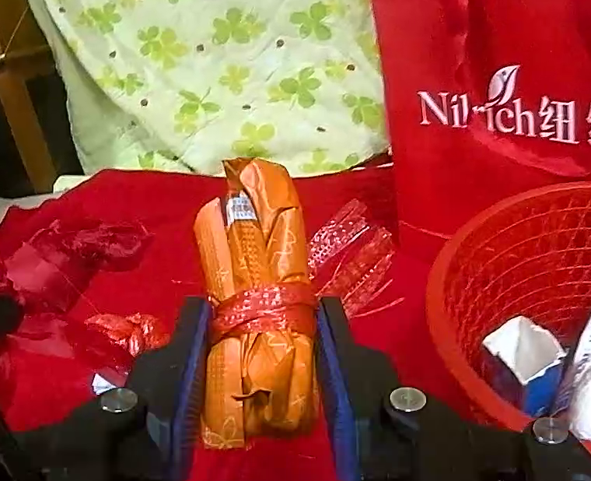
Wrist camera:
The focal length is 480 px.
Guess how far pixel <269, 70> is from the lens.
Pixel <269, 70> is at a depth of 1.049 meters.
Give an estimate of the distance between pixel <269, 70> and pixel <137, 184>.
Straight-line distance, pixel <269, 70> to pixel <137, 184>: 0.416 meters.
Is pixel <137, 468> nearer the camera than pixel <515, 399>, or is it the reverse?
Of pixel <137, 468> and pixel <515, 399>, the shallower in depth is pixel <137, 468>.
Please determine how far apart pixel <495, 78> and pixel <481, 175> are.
Straight-line distance, pixel <495, 78> to pixel <481, 175>: 0.092 meters.
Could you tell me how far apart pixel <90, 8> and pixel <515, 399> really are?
The 3D distance between pixel <90, 8> and pixel <515, 399> comes to 1.239 meters.
